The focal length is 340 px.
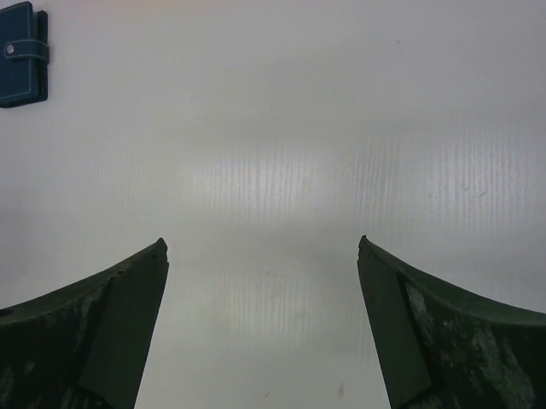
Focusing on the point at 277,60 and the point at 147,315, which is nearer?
the point at 147,315

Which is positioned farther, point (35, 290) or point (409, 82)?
point (35, 290)

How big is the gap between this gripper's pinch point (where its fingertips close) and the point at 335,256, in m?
0.126

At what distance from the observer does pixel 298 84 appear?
27.6 cm

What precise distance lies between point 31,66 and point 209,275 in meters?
0.303

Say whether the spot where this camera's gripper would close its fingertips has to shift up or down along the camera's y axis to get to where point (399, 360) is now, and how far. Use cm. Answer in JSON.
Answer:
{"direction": "down", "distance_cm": 2.7}

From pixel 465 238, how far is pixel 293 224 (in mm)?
125

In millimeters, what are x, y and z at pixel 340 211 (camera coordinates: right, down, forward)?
(51, 4, 262)

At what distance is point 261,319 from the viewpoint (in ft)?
0.921

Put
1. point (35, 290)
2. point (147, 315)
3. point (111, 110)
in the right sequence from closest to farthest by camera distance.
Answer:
1. point (147, 315)
2. point (111, 110)
3. point (35, 290)

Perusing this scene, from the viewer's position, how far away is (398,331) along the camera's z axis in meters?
0.101

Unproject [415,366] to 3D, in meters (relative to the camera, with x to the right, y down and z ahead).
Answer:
(0.038, 0.044, 0.090)

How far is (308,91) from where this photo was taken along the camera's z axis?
273mm

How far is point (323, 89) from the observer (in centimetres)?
26.9

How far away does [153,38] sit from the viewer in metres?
0.327

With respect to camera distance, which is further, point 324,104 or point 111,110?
point 111,110

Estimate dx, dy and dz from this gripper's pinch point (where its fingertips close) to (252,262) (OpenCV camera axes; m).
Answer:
(-0.013, 0.028, 0.136)

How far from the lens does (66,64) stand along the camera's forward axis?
1.202ft

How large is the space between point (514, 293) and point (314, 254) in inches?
5.47

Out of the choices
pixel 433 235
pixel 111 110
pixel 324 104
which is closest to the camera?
pixel 433 235

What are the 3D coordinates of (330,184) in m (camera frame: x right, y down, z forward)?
(0.044, -0.017, 0.265)

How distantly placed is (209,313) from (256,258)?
0.224ft

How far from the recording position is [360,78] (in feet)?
0.852

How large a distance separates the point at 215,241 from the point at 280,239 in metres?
0.061

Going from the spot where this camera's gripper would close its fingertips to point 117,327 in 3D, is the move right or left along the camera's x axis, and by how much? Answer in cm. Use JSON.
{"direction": "left", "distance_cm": 4.2}

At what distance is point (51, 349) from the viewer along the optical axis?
72mm

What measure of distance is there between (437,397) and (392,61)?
23.8cm
